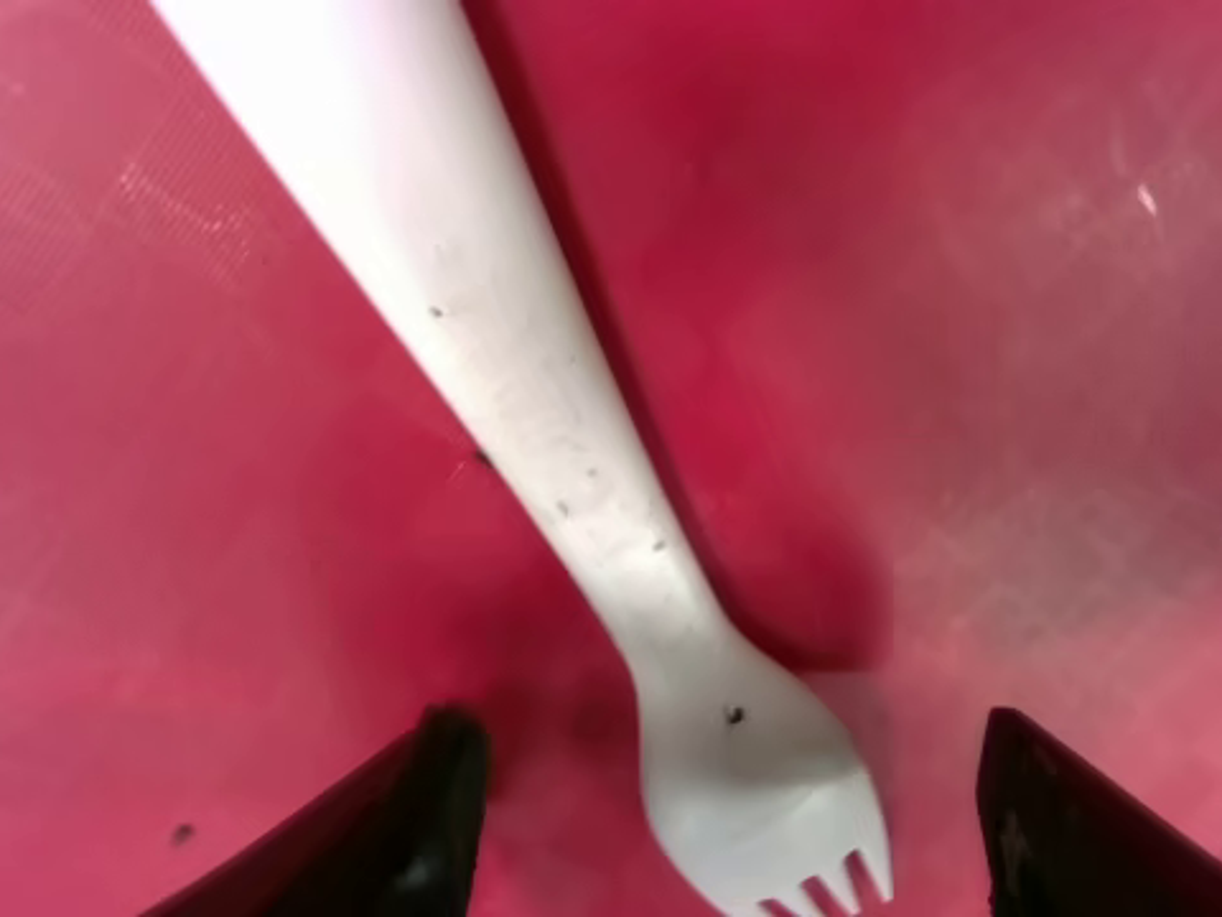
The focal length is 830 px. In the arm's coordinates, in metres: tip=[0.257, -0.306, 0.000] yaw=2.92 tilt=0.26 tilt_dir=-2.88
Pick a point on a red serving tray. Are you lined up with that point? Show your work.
Red serving tray: at (1139, 383)
Where the gripper would land: (725, 753)
Offset right in the image ≈ 0.054 m
Offset up in the image ≈ 0.039 m
Image right, in the arm's axes = (cos(yaw), sin(yaw)) = (cos(2.92), sin(2.92)) = (-0.976, 0.220)
Image up, in the arm's axes = (-sin(yaw), cos(yaw)) = (-0.220, -0.976)
Move = offset right × image right + offset up × image up = 0.054 × (-0.976, 0.220) + 0.039 × (-0.220, -0.976) = (-0.061, -0.026) m
Target = tip + move = (0.257, -0.306) + (-0.061, -0.026) = (0.196, -0.332) m
Length of the move = √((-0.061)² + (-0.026)²) = 0.066 m
Lined up (within 0.02 m)? 0.066 ≥ 0.02, so no
